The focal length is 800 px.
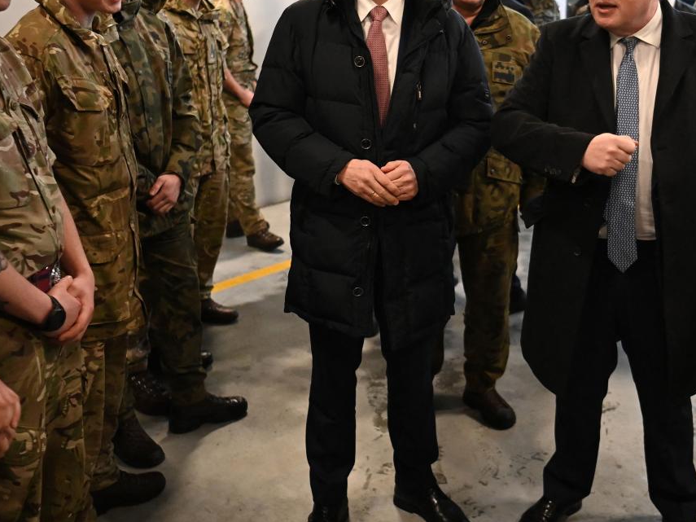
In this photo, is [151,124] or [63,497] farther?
[151,124]

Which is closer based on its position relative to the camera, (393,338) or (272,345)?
(393,338)

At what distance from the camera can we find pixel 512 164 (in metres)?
3.16

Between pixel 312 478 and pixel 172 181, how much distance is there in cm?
121

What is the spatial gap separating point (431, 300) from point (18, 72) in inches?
51.1

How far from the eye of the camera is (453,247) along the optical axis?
100 inches

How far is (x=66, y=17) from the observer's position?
239 cm

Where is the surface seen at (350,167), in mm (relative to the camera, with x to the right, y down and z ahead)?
(8, -262, 2232)

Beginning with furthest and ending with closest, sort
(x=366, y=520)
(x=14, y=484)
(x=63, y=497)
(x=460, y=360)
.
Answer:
(x=460, y=360)
(x=366, y=520)
(x=63, y=497)
(x=14, y=484)

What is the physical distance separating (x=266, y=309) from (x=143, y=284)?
4.53 ft

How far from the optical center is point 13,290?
174 centimetres

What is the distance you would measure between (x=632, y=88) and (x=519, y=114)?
1.07ft

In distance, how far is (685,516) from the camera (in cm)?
244

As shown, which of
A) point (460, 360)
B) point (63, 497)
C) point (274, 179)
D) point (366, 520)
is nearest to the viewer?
point (63, 497)

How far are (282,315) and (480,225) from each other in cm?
175

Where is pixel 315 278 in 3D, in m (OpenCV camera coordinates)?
(-0.10, 0.05, 2.39)

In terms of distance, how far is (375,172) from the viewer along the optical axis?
2.21 m

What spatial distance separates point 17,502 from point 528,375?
2.44 m

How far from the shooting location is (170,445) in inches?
128

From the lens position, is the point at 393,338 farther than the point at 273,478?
No

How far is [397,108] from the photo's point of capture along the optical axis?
2.30 m

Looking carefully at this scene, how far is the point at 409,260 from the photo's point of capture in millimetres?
2390

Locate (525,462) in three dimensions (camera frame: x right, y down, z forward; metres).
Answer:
(0.67, 0.76, 3.04)
